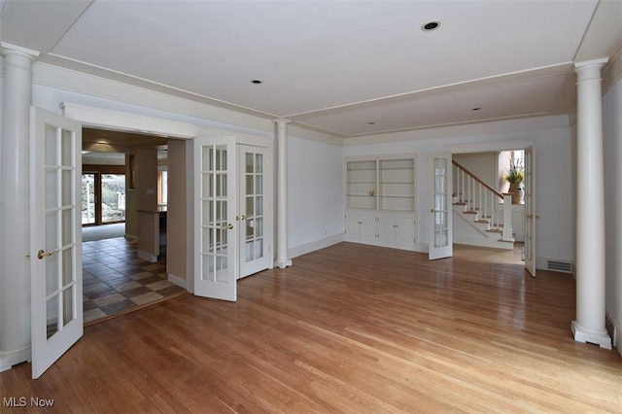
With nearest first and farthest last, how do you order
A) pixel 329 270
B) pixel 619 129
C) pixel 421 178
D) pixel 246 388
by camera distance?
1. pixel 246 388
2. pixel 619 129
3. pixel 329 270
4. pixel 421 178

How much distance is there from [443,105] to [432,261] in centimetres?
302

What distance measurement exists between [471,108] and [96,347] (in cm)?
577

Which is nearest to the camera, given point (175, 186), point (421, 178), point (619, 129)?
point (619, 129)

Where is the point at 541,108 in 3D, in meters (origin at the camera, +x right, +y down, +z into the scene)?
(3.67, -1.57, 4.70)

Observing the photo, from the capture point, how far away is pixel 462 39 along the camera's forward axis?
2.48 m

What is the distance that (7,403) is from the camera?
6.73ft

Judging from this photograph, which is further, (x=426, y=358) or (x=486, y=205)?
(x=486, y=205)

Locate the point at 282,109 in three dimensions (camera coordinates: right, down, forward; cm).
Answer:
(-46, -156, 470)

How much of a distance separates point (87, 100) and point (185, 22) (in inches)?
69.5

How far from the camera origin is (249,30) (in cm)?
232

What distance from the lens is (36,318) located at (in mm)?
2305

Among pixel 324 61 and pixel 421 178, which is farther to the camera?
pixel 421 178

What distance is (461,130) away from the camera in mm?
6129

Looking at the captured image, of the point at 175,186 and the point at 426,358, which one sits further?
the point at 175,186

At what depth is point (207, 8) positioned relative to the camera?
2027mm

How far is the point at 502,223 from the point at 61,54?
8670 mm

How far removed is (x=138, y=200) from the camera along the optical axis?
646 cm

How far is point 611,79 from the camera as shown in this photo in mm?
2838

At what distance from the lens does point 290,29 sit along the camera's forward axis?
2.31 m

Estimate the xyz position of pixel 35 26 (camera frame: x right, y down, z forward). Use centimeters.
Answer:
(-204, -134, 219)

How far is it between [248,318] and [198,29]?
2.89m

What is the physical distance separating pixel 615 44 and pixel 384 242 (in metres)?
5.41
